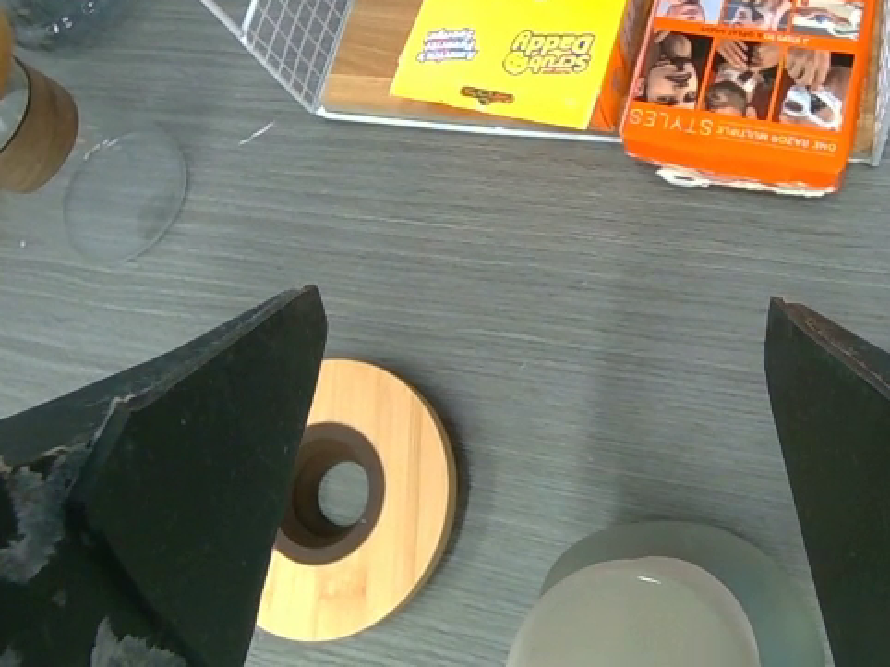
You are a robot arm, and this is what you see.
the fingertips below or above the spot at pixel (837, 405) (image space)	above
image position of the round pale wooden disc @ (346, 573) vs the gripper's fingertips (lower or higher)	lower
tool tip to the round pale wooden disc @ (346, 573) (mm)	248
